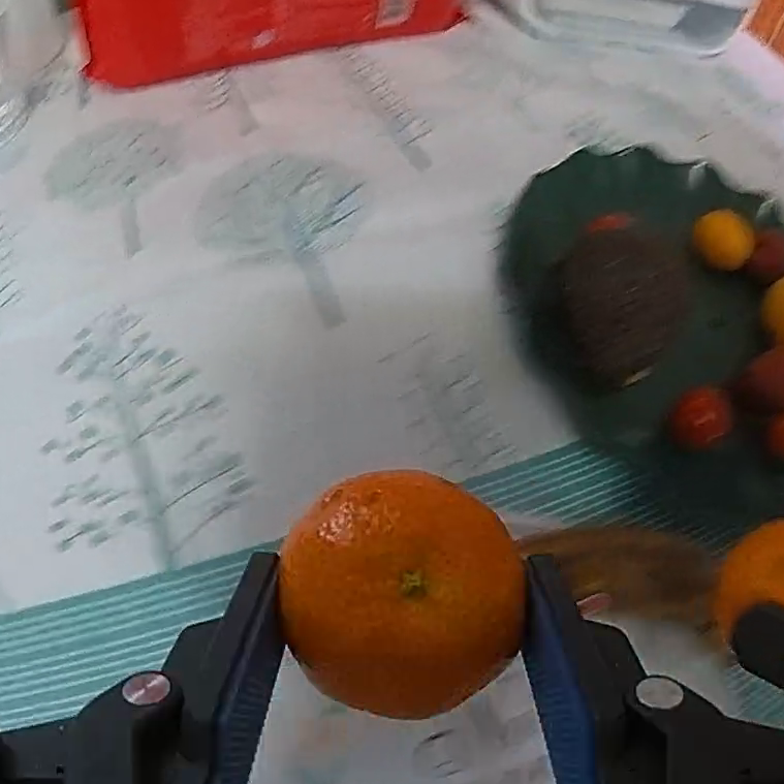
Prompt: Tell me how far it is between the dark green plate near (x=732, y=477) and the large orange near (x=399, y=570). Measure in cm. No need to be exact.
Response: 22 cm

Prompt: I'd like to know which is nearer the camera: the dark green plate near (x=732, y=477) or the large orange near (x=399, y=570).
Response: the large orange

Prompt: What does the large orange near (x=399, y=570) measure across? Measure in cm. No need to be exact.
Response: 4 cm

